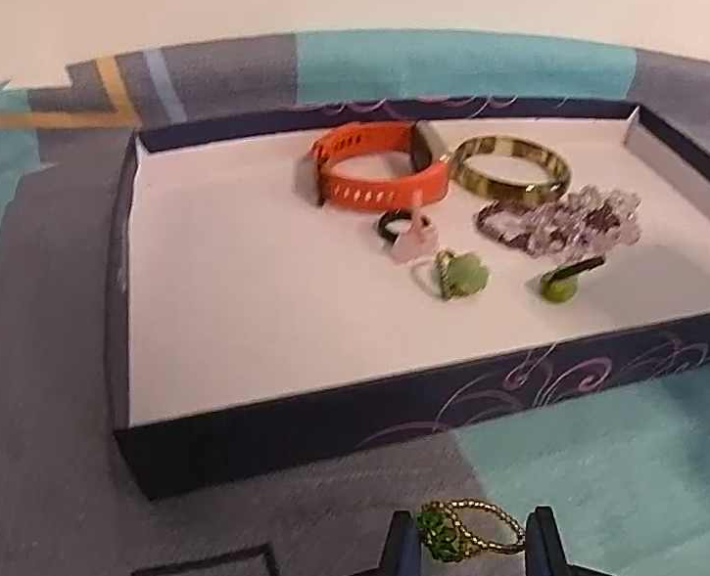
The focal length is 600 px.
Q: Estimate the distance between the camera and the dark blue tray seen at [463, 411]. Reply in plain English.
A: Depth: 17.3 centimetres.
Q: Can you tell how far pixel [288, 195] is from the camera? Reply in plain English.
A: Around 27.9 centimetres.
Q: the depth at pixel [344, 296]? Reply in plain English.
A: Somewhere near 22.4 centimetres.
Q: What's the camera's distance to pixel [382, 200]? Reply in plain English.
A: Pixel [382, 200] sits about 26.1 centimetres away.
